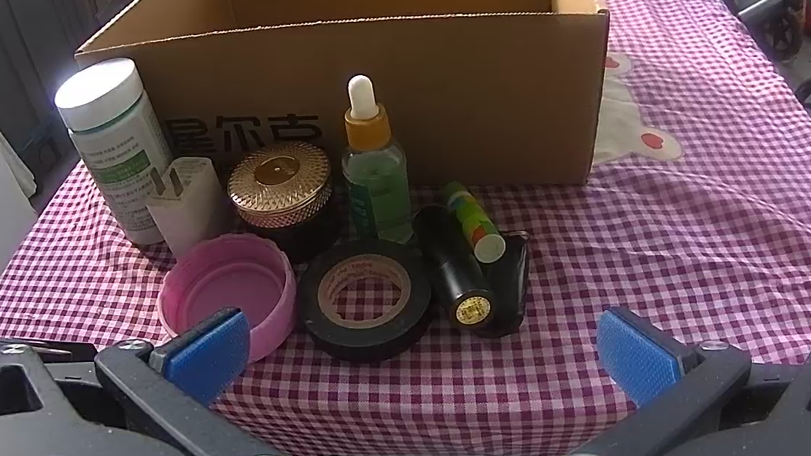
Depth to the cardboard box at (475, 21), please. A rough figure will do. 24 cm.
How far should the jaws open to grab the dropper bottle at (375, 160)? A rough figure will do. 3 cm.
